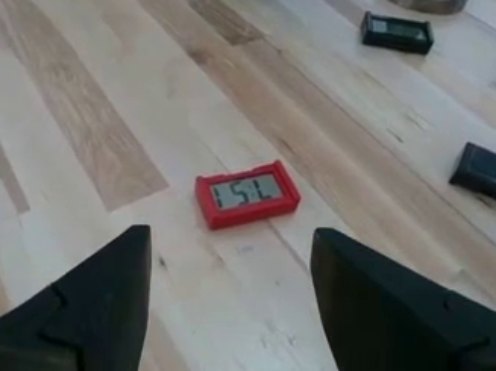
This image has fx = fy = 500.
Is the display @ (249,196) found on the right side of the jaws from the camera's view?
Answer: yep
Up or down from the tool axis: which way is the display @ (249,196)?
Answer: down
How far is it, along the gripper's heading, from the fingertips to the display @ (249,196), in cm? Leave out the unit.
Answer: 19.6
